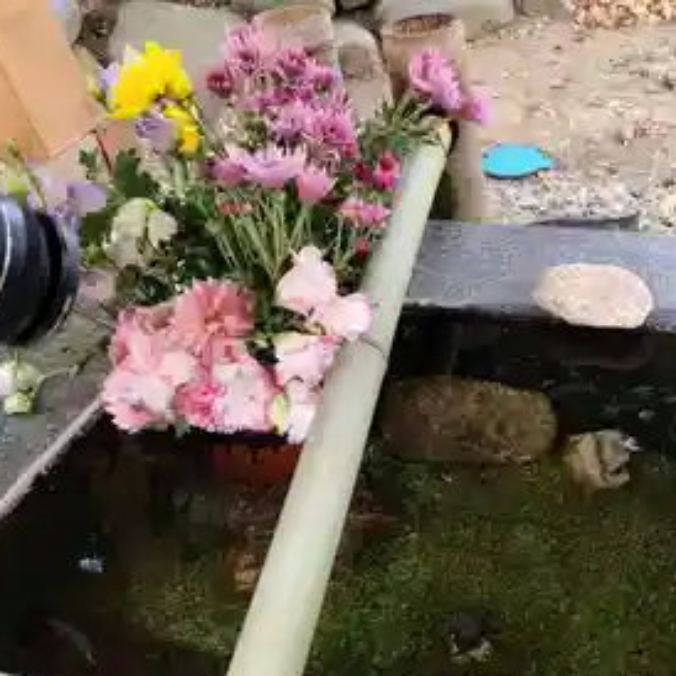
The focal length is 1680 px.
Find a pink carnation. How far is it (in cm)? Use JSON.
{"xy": [146, 371], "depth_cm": 114.4}
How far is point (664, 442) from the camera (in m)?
1.31
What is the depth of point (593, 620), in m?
1.20
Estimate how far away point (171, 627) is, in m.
1.22
